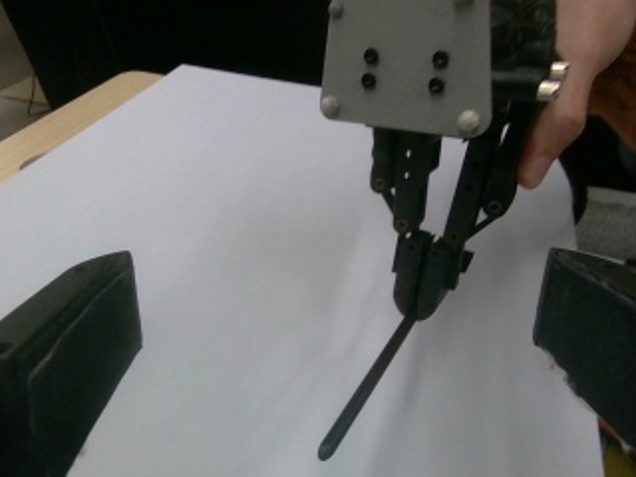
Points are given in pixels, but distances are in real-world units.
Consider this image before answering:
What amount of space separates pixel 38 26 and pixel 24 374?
4.673ft

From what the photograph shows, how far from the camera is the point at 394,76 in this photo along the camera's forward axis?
13.1 cm

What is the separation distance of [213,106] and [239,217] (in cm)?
21.2

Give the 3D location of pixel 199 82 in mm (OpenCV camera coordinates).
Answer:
(-156, -205, 558)

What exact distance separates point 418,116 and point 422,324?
0.188 metres

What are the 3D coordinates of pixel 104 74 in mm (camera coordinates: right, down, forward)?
(-693, -532, 1354)

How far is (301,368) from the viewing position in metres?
0.261

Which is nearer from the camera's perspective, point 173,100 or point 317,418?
point 317,418

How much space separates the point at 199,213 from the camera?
0.363 metres

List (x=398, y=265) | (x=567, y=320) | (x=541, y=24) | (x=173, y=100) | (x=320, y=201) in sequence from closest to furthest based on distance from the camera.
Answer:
(x=567, y=320)
(x=541, y=24)
(x=398, y=265)
(x=320, y=201)
(x=173, y=100)

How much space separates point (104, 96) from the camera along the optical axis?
1.848ft

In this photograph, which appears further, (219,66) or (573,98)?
(219,66)

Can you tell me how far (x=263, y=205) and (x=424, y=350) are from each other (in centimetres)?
18.2

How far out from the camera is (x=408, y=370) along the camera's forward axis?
264 mm

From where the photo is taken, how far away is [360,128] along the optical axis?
483mm

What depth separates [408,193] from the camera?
202mm

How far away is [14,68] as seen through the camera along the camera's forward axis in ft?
4.874

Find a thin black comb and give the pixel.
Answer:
(366,386)
